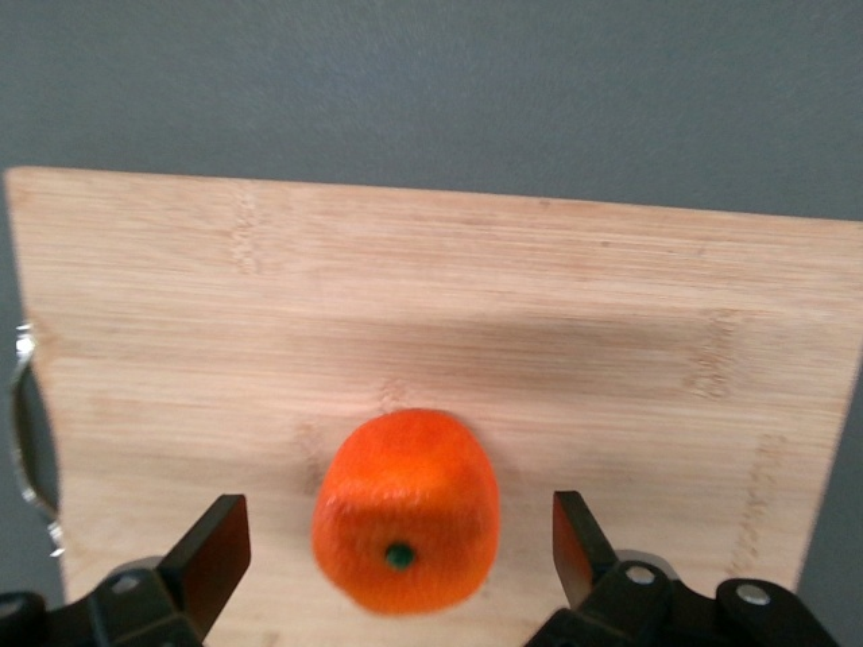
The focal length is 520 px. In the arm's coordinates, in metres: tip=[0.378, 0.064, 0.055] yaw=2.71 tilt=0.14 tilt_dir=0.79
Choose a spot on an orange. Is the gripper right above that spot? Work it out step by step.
Orange: pixel (406, 512)
Spot straight below the gripper: (403, 524)
Gap right in the image ≈ 0.001 m
Gap up in the image ≈ 0.004 m
Image right, in the arm's axes = (cos(yaw), sin(yaw)) = (cos(2.71), sin(2.71)) = (-0.908, 0.418)
Image up, in the arm's axes = (-sin(yaw), cos(yaw)) = (-0.418, -0.908)
Move = gap right × image right + gap up × image up = 0.001 × (-0.908, 0.418) + 0.004 × (-0.418, -0.908) = (-0.003, -0.003) m
New position = tip + move = (0.378, 0.064) + (-0.003, -0.003) = (0.375, 0.061) m
Distance to move = √((-0.003)² + (-0.003)²) = 0.004 m
Lined up (within 0.02 m)? 0.004 < 0.02, so yes
